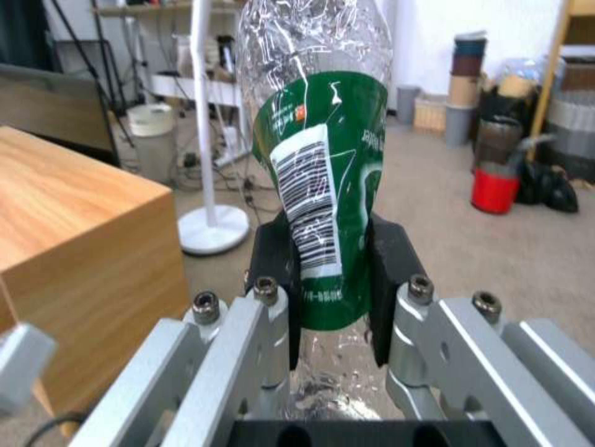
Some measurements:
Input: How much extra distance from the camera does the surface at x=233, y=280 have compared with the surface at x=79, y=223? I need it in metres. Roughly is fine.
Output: 0.6 m.
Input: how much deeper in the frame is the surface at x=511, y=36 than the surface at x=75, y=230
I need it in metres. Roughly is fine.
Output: 2.0 m.
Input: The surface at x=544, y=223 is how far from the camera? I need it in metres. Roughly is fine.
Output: 1.4 m.
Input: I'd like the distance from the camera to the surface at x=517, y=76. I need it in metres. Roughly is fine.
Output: 1.9 m.
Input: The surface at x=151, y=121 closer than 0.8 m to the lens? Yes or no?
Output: No.
